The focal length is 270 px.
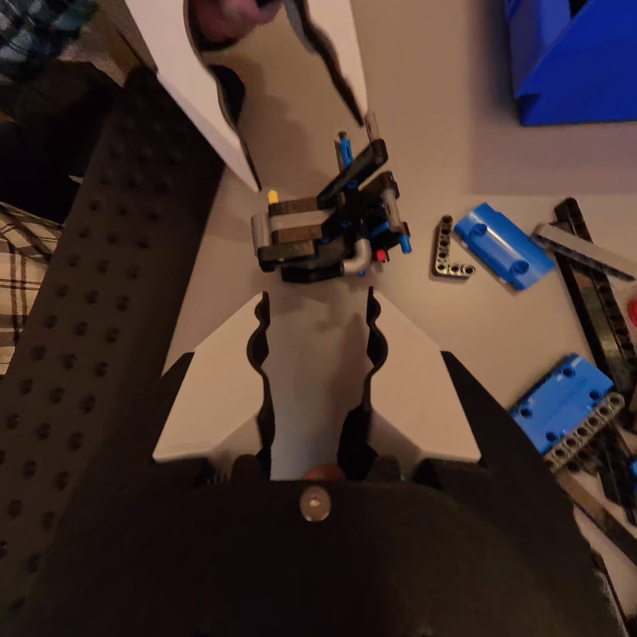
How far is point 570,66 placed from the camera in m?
0.140

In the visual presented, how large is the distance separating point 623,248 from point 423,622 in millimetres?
222

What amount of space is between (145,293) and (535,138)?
279mm

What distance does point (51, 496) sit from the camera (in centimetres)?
15.3

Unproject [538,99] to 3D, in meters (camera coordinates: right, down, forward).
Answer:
(0.132, -0.132, 0.160)

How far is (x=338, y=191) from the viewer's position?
0.132 m

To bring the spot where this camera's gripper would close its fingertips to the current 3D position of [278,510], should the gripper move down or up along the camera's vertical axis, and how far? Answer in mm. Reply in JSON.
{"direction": "down", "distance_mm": 50}

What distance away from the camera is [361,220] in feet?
0.433

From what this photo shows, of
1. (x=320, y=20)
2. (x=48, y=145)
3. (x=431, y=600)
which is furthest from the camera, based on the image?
(x=48, y=145)

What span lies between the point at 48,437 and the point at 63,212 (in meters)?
0.357

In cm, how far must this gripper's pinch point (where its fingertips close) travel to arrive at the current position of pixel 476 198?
12.5

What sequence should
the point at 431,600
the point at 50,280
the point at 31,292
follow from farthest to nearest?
1. the point at 31,292
2. the point at 50,280
3. the point at 431,600

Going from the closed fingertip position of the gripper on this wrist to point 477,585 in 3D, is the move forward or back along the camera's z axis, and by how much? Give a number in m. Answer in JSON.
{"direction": "back", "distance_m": 0.112}

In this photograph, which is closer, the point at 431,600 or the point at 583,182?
the point at 431,600

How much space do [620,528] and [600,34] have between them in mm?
234

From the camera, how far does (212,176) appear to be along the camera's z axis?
0.652 feet

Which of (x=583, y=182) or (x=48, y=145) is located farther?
(x=48, y=145)

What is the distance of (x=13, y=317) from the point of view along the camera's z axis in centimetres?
19.5

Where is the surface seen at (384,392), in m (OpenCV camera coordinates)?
(0.019, 0.021, 0.077)

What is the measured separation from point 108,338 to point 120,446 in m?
0.139

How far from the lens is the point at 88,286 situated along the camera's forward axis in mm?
178

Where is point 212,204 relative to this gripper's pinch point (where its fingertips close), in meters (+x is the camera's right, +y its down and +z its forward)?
(-0.081, -0.071, 0.049)

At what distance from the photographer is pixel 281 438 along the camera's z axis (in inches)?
6.41

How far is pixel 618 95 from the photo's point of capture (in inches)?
6.07

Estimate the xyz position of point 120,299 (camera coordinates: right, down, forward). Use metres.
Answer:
(-0.129, -0.012, 0.174)

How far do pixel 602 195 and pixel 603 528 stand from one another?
0.186 m

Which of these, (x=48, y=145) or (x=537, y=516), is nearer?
(x=537, y=516)
